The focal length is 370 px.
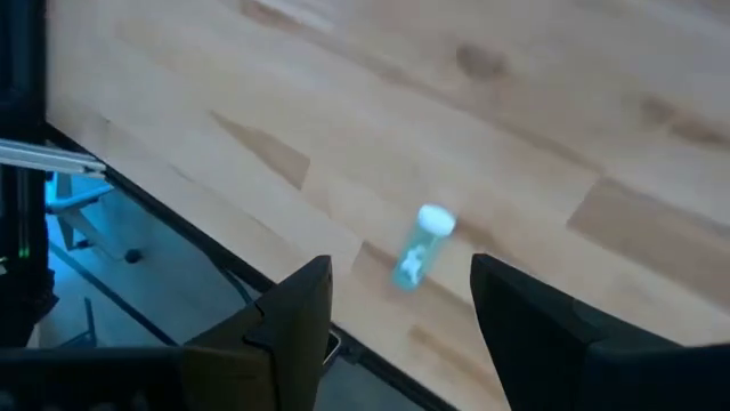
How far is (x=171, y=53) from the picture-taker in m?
0.34

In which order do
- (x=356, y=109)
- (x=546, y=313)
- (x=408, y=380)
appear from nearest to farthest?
1. (x=546, y=313)
2. (x=356, y=109)
3. (x=408, y=380)

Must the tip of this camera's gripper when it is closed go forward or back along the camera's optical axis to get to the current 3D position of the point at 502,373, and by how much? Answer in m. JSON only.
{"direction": "back", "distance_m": 0.022}

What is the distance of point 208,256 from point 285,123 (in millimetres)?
174

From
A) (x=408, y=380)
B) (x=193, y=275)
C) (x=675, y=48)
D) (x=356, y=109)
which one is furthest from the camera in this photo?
(x=193, y=275)

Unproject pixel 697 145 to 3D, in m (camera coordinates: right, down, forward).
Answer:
(0.182, -0.035, 0.206)

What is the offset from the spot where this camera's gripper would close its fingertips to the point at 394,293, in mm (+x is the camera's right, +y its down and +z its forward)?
(7, 53, 198)

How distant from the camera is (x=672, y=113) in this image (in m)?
0.21

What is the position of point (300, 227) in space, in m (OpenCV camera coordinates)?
(-0.064, 0.018, 0.328)

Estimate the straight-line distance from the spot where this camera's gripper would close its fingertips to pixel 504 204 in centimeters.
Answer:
16.7

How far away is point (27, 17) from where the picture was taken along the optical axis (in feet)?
1.26

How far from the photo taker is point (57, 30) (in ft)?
1.28

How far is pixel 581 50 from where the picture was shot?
0.708 ft

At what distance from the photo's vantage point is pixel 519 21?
0.22 m

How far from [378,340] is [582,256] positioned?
0.587 ft

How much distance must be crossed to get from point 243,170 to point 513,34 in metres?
0.24

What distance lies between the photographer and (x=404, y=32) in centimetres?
25.1

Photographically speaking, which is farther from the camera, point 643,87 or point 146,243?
point 146,243

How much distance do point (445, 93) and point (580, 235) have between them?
0.13 m

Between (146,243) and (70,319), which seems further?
(70,319)

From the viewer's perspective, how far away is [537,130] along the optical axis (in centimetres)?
23.5

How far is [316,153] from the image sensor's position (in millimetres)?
302

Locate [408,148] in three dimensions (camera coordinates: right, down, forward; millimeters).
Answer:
(26, -42, 271)

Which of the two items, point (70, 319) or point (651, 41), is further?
point (70, 319)

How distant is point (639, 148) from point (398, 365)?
0.24 metres

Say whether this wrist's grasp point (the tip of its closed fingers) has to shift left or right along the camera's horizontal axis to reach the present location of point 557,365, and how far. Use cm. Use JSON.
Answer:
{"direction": "right", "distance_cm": 2.2}

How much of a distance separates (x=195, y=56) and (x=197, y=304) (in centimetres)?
164.5
